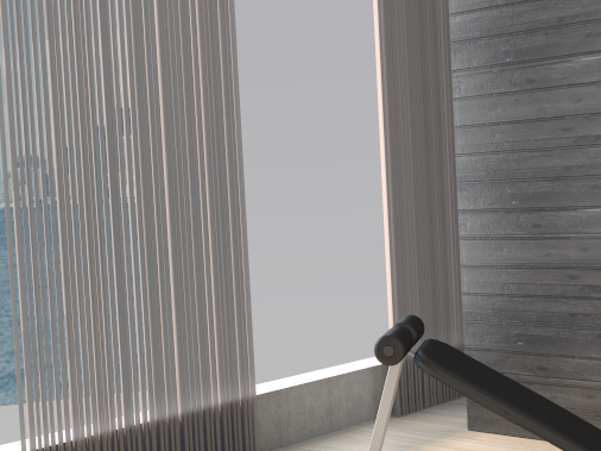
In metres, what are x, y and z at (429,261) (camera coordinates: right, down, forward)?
(0.66, 0.18, 5.35)

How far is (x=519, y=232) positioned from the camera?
454 centimetres

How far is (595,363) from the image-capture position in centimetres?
431

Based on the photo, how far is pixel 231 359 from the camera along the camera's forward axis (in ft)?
14.4

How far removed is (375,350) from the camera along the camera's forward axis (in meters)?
2.76

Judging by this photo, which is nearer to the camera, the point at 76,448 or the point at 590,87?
the point at 76,448

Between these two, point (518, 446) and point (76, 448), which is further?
point (518, 446)

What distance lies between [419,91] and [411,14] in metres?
0.38

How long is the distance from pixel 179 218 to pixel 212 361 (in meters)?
0.60

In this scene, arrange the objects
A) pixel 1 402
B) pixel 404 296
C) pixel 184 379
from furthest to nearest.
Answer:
pixel 1 402 → pixel 404 296 → pixel 184 379

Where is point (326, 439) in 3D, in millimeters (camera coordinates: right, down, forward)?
(118, 977, 4798)

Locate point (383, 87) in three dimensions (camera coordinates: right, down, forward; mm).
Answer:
(402, -669, 5113)

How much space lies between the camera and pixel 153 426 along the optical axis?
410 centimetres

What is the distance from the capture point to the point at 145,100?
13.5ft

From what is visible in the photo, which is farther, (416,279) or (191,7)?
(416,279)

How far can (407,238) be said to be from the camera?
5245 millimetres

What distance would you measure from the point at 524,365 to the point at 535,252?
50 centimetres

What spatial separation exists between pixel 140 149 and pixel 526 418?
2.01 metres

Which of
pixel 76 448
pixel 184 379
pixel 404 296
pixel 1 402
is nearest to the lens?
pixel 76 448

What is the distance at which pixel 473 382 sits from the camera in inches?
109

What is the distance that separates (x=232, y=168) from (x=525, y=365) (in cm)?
153

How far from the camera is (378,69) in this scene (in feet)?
16.9

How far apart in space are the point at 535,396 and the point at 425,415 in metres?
2.25
